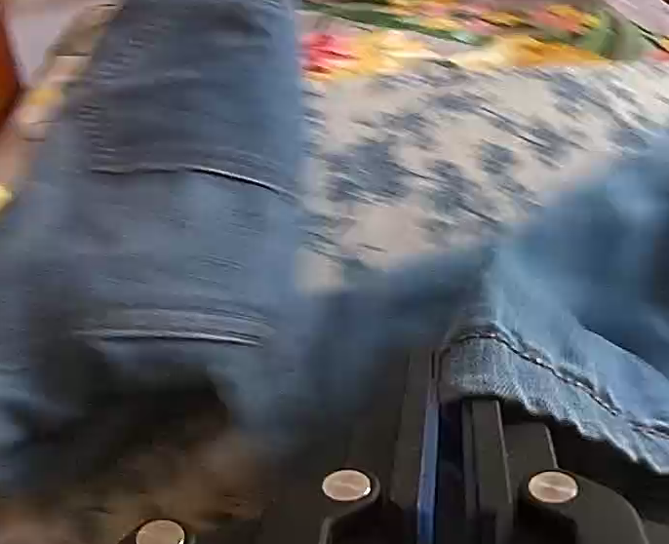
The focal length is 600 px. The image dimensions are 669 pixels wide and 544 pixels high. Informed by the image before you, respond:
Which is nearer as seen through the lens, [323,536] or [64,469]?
[323,536]

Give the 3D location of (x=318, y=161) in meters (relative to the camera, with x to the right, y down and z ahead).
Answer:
(-0.009, -0.060, 0.325)

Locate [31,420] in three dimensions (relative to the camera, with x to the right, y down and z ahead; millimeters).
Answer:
(-102, 50, 177)

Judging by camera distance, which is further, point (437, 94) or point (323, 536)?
point (437, 94)

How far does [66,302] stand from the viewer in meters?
0.184

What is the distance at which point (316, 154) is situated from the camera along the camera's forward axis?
0.330 metres

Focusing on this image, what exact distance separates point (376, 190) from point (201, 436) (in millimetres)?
156

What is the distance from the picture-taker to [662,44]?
39.28 inches

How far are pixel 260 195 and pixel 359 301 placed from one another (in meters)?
0.075

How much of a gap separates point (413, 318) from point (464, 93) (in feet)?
0.810

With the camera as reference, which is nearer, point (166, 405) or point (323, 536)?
point (323, 536)

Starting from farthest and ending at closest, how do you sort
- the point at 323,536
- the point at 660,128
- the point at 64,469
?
the point at 660,128 > the point at 64,469 > the point at 323,536

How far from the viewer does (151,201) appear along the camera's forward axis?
214mm

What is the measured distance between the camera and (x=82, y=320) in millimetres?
181

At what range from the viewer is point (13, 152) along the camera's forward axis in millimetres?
744

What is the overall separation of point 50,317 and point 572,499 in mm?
169

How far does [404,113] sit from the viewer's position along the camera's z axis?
354 millimetres

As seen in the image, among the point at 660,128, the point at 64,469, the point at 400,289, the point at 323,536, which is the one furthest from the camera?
the point at 660,128

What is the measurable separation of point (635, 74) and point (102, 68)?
1.175 ft

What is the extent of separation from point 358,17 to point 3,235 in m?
0.997

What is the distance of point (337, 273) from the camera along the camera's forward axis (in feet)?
0.878

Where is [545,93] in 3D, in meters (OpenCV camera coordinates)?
(0.136, -0.118, 0.365)

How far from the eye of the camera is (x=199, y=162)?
0.228 metres
